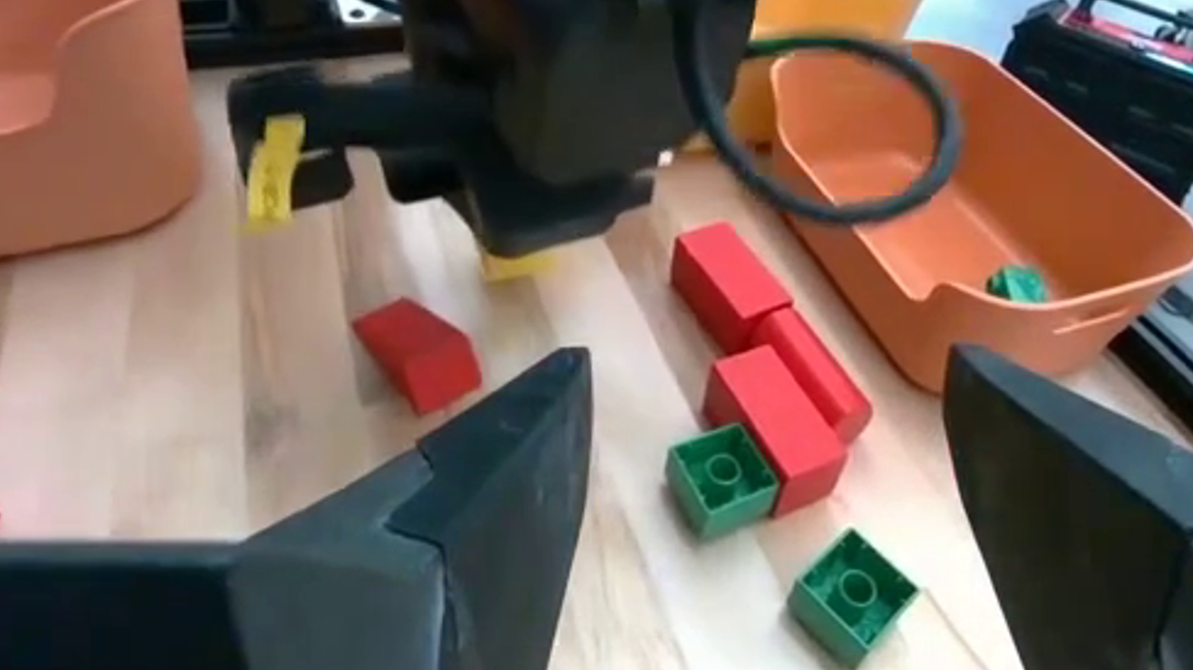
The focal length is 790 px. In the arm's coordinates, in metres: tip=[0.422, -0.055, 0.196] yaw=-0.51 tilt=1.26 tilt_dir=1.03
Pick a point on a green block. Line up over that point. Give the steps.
Green block: at (854, 590)
Going straight down, the gripper lands: below the picture
Gap right in the picture ≈ 0.067 m
Gap up in the picture ≈ 0.071 m
Picture right, in the arm's axes = (cos(yaw), sin(yaw)) = (cos(-0.51), sin(-0.51)) = (0.873, -0.488)
Picture up, in the arm's axes = (-sin(yaw), cos(yaw)) = (0.488, 0.873)
Move = gap right × picture right + gap up × picture up = 0.067 × (0.873, -0.488) + 0.071 × (0.488, 0.873) = (0.093, 0.029) m
Target = tip + move = (0.422, -0.055) + (0.093, 0.029) = (0.515, -0.026) m
Distance to move = √(0.093² + 0.029²) = 0.097 m
Lined up already (within 0.02 m)? 0.097 ≥ 0.02, so no
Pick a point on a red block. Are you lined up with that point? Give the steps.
Red block: at (756, 394)
Going straight down, the gripper lands: below the picture
Gap right in the picture ≈ 0.033 m
Gap up in the picture ≈ 0.141 m
Picture right, in the arm's axes = (cos(yaw), sin(yaw)) = (cos(-0.51), sin(-0.51)) = (0.873, -0.488)
Picture up, in the arm's axes = (-sin(yaw), cos(yaw)) = (0.488, 0.873)
Move = gap right × picture right + gap up × picture up = 0.033 × (0.873, -0.488) + 0.141 × (0.488, 0.873) = (0.098, 0.107) m
Target = tip + move = (0.422, -0.055) + (0.098, 0.107) = (0.520, 0.052) m
Distance to move = √(0.098² + 0.107²) = 0.145 m
Lined up (within 0.02 m)? 0.145 ≥ 0.02, so no
